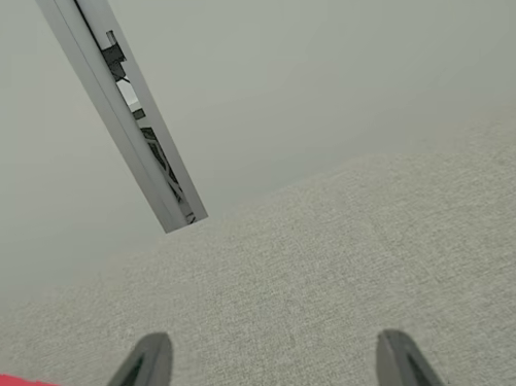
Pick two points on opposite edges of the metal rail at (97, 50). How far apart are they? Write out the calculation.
True size ≈ 6.8 cm
Edge pixels: (71, 64), (124, 37)
Size in pixels = √((124 − 71)² + (64 − 37)²) = 59 px
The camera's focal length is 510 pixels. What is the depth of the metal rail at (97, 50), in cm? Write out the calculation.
Depth = focal length × true size / size in pixels = 510 × 6.8 / 59 = 58.8 cm
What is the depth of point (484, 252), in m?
0.25
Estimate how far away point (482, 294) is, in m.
0.23
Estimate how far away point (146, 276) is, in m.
0.35
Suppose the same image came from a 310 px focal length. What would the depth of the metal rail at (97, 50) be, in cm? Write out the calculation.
Depth = focal length × true size / size in pixels = 310 × 6.8 / 59 = 35.7 cm
